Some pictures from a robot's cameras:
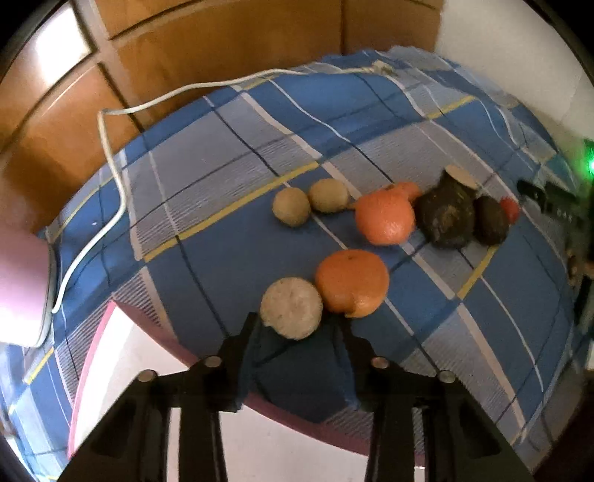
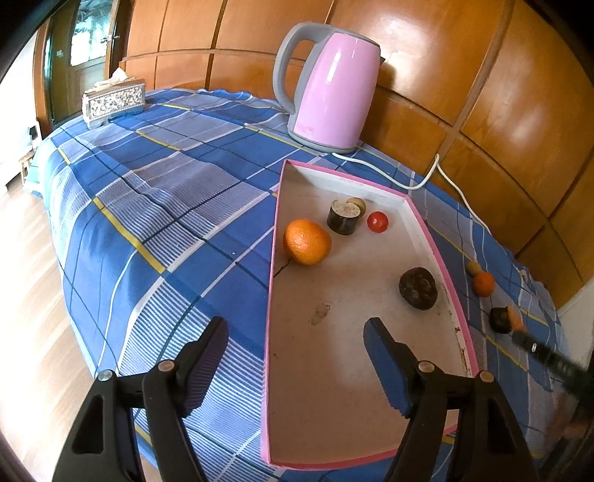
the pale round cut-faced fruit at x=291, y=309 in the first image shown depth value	108 mm
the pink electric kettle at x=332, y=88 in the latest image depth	292 mm
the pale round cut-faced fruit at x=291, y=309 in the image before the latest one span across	33 mm
